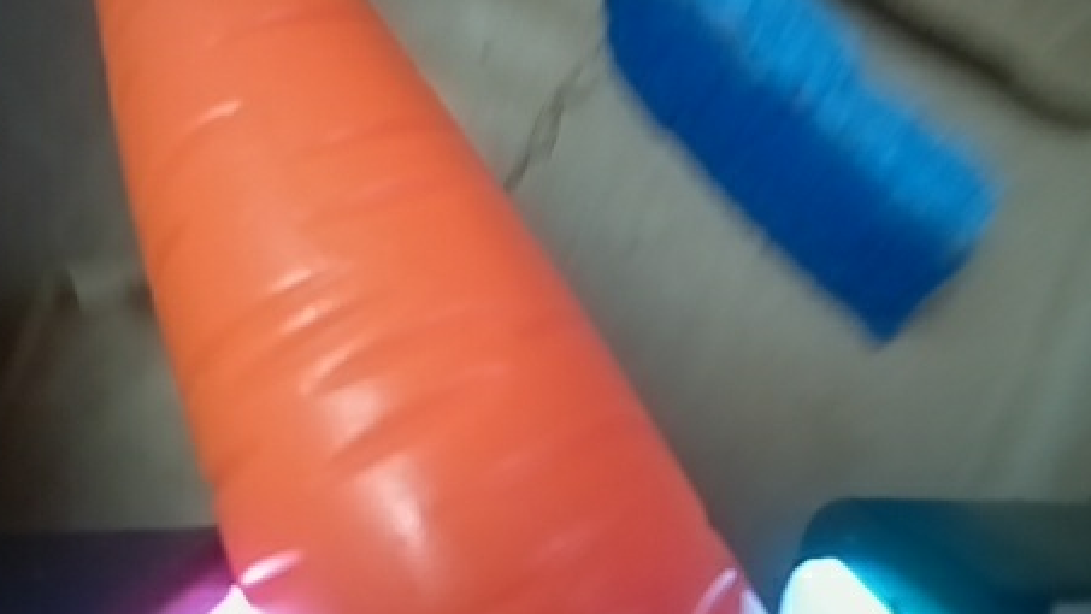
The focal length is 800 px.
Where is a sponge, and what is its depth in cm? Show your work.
Location: (726, 42)
Edge pixels: (716, 179), (854, 48)
Apparent size = √((854 - 716)² + (179 - 48)²) = 190 px
Real size ≈ 3.0 cm
Depth = focal length × real size / apparent size = 800 × 3.0 / 190 = 12.6 cm
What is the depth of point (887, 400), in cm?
13.4
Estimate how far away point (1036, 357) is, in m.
0.13
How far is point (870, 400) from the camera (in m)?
0.13
